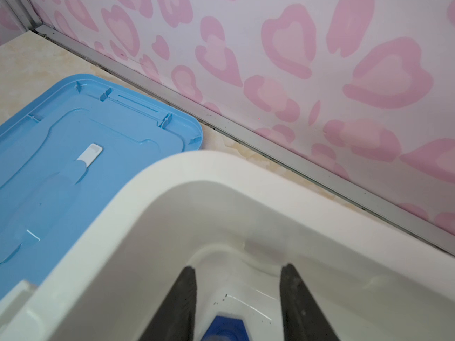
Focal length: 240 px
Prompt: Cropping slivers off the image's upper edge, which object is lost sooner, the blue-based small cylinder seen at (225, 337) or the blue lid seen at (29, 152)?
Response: The blue lid.

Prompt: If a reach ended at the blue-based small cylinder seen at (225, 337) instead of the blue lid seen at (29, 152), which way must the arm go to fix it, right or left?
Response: Left.

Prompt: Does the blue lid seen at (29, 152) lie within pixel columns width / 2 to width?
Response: No.

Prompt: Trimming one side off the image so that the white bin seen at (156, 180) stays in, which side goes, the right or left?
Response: Right.

